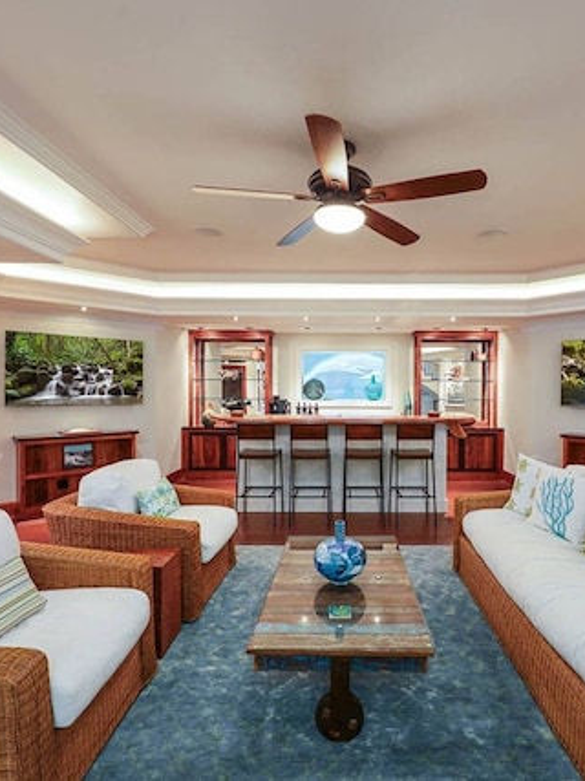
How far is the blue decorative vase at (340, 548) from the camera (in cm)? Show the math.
Edge pixels: (324, 539), (355, 579)
Real span ≈ 24.9 cm
Span in the image = √((355 − 324)² + (579 − 539)²) = 51 px
Focal length ≈ 470 px
Distance from the camera = focal length × real span ÷ span in the image = 470 × 24.9 ÷ 51 = 229.5 cm
